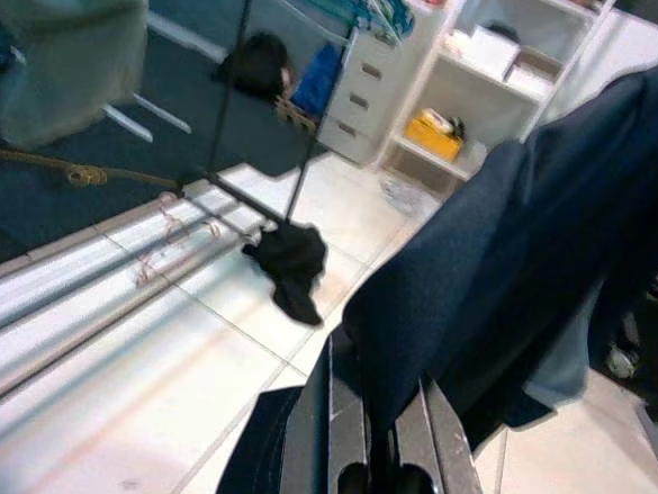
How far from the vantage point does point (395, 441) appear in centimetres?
7.1

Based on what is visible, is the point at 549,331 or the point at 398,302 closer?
the point at 398,302

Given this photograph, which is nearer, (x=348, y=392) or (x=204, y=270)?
(x=348, y=392)

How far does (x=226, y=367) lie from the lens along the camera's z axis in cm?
103.7

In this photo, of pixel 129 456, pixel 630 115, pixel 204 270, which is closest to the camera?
pixel 630 115

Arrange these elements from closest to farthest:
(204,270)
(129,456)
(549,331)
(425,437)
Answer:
(425,437) → (549,331) → (129,456) → (204,270)

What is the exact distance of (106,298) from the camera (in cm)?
104.4

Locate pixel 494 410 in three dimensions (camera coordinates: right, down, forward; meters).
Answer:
(0.086, 0.085, 0.236)

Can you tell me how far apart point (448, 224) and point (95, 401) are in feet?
3.11

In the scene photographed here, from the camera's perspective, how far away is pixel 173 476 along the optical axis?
2.690ft

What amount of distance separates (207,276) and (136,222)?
258 mm

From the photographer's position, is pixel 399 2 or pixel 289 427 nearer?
pixel 289 427

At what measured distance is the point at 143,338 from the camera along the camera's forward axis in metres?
1.01

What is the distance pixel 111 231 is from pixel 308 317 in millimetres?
574

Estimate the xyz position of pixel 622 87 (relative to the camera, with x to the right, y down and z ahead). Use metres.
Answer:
(0.086, -0.047, 0.133)

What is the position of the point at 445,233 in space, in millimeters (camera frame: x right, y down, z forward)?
(23, -3, 88)

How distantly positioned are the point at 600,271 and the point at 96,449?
89.3 centimetres

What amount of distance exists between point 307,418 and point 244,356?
105.0 cm

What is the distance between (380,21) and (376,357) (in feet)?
3.06

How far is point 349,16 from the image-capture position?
0.92 m

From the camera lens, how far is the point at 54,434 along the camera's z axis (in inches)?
31.18

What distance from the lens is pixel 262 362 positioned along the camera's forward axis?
3.567 ft

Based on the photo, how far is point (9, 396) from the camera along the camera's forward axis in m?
0.81
